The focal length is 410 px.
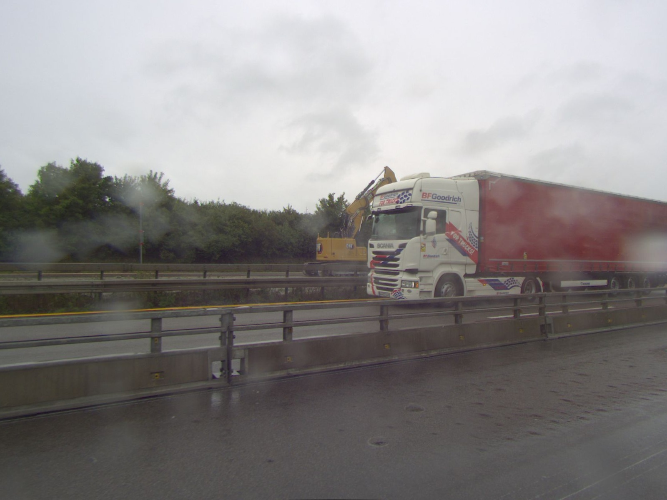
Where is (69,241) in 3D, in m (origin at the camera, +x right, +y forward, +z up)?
(-20.25, 31.69, 0.66)

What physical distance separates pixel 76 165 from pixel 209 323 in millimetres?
29982

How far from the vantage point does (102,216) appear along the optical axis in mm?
32964

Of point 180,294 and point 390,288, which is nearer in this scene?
point 180,294

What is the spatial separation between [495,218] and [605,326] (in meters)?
4.92

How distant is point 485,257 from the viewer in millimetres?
12748

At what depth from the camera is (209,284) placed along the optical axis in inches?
469

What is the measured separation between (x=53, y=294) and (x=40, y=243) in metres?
25.6

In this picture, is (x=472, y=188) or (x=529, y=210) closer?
(x=472, y=188)

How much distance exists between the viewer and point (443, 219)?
1200 centimetres

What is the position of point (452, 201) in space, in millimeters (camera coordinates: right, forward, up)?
(3530, 12150, 1370)

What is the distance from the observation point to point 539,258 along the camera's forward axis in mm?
13916

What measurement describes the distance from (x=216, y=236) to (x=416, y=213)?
26.8m

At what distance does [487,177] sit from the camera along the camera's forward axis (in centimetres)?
1329

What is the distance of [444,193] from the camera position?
12.1 metres

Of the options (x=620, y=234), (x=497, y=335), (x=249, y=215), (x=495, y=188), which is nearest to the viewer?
(x=497, y=335)

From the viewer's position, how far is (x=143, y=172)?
3519cm

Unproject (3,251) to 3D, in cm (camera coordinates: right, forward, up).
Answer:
(-2267, 2833, -13)

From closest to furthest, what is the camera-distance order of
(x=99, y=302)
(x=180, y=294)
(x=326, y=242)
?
(x=99, y=302), (x=180, y=294), (x=326, y=242)

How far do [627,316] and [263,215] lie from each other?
117 ft

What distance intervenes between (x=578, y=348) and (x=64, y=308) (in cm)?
1213

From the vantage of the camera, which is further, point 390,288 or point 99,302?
point 390,288

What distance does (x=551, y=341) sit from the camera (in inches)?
317
